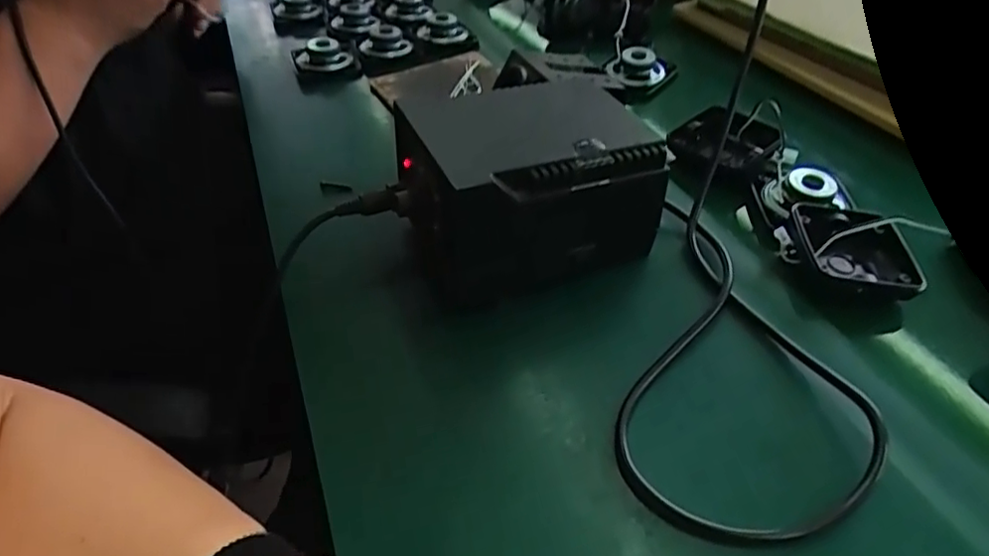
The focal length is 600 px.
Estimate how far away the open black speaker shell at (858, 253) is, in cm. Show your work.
Endpoints: (793, 205), (925, 289)
Real size: about 9.9 cm
Size in the image = sqrt((925 - 793)^2 + (289 - 205)^2) = 156 px
Distance = focal length * real size / size in the image = 600 * 9.9 / 156 = 38.1 cm
